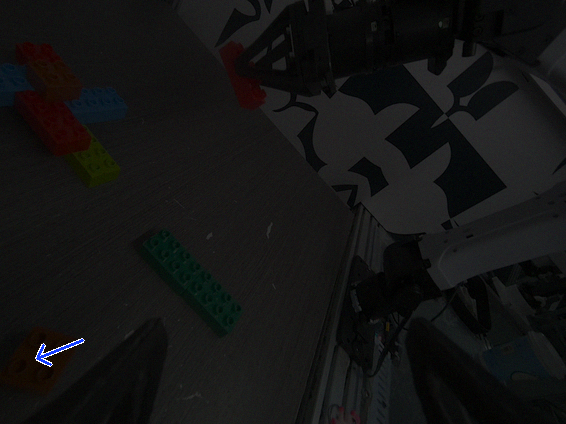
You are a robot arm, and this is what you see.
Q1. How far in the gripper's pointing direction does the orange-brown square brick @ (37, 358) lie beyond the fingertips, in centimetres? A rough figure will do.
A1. 4 cm

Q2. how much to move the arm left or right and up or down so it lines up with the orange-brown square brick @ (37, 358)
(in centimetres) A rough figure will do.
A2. 17 cm left, 9 cm down

